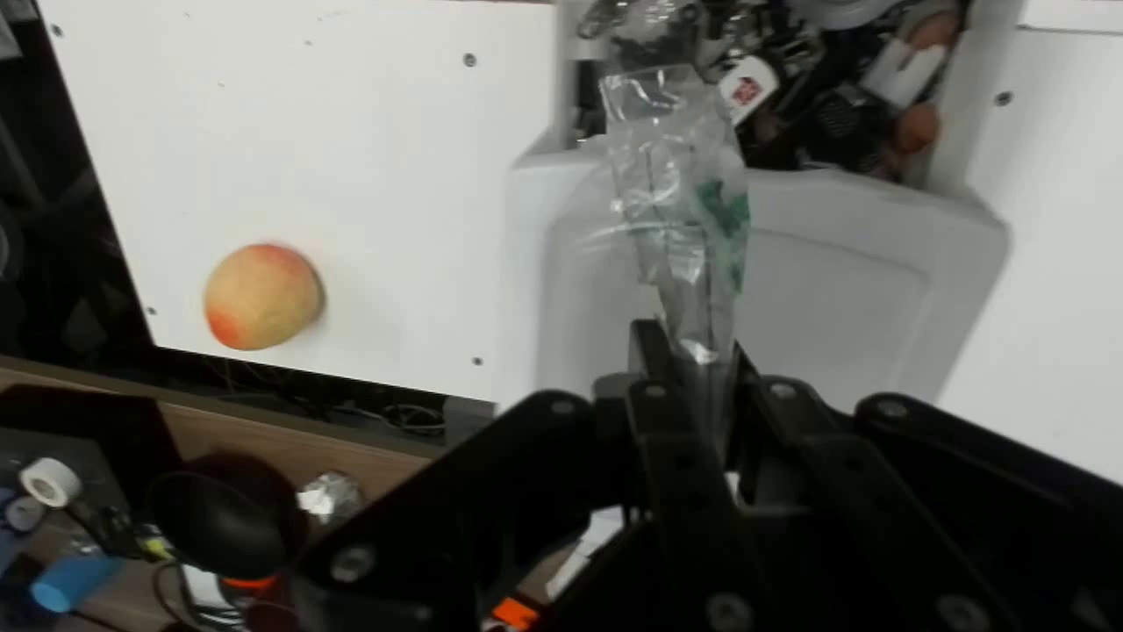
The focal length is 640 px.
Question: Quick check: width of the yellow-red fruit (centimeters)?
Answer: 8.2 cm

Question: Tell me how far it is between the table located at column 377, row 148 and the yellow-red fruit located at column 263, row 297. Measure in centimeters.
Answer: 12.9 cm

Question: What's the as-the-crow-flies distance from the cluttered drawer located at column 962, row 115 to the white chest located at column 842, row 304 (centimeters)?
Answer: 19.1 cm

Question: How far away does the table sit from the point where this was shot (centimeters)?
Answer: 43.0 cm

